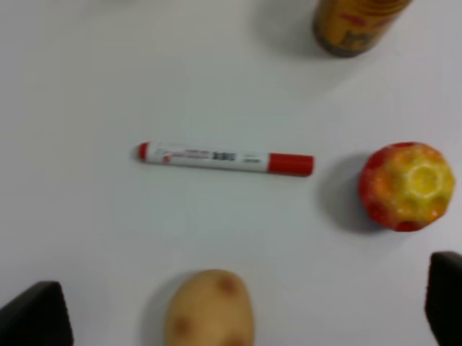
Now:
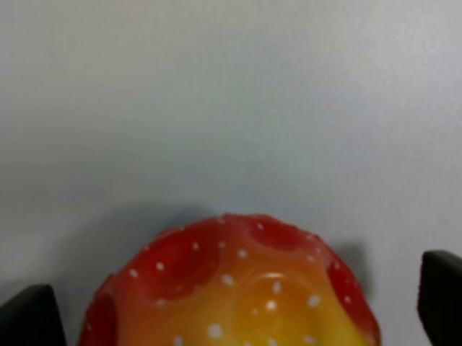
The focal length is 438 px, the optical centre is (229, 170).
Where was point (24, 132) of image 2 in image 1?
[347, 129]
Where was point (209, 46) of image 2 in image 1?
[409, 116]
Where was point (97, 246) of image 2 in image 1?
[360, 169]
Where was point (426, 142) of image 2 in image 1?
out of view
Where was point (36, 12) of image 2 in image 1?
[359, 96]
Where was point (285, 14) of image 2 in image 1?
[436, 112]
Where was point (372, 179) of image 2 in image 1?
[460, 171]
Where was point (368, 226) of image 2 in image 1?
[456, 188]
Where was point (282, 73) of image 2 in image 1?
[432, 129]
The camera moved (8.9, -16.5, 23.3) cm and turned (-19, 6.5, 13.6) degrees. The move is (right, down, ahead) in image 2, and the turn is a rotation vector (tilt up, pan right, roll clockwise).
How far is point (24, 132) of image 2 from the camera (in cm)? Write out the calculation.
Same point in image 1: (347, 129)
Lens distortion: small
With the camera's turn undone = (347, 129) rotated by (19, -6.5, -13.6) degrees = (272, -48)
Shift in x = 272 - 24 = 248 px
Pixels from centre = 272 - 229 = 43 px
Depth = (focal length * move right - pixels from centre * move ahead) / shift = (438 * 8.9 - 43 * 23.3) / 248 = (3898.2 - 1001.9) / 248 = 2896.3 / 248 = 11.7 cm
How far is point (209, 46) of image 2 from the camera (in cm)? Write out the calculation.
Same point in image 1: (409, 116)
Lens distortion: small
With the camera's turn undone = (409, 116) rotated by (19, -6.5, -13.6) degrees = (334, -77)
Shift in x = 334 - 209 = 125 px
Pixels from centre = 334 - 229 = 105 px
Depth = (focal length * move right - pixels from centre * move ahead) / shift = (438 * 8.9 - 105 * 23.3) / 125 = (3898.2 - 2446.5) / 125 = 1451.7 / 125 = 11.6 cm
